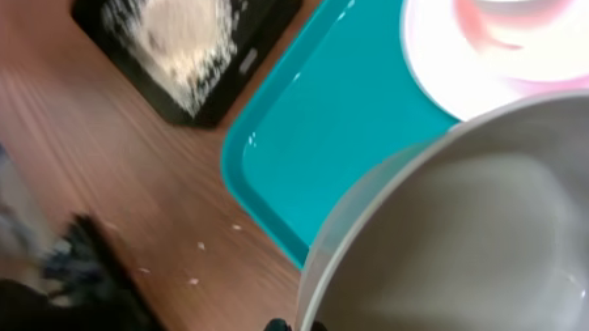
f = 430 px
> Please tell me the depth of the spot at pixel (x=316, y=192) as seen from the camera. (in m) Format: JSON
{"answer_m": 0.37}
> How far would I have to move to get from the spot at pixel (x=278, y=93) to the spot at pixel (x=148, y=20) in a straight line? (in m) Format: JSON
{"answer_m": 0.21}
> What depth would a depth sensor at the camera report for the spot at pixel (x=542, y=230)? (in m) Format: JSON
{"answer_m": 0.13}
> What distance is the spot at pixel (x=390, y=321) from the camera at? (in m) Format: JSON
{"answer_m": 0.13}
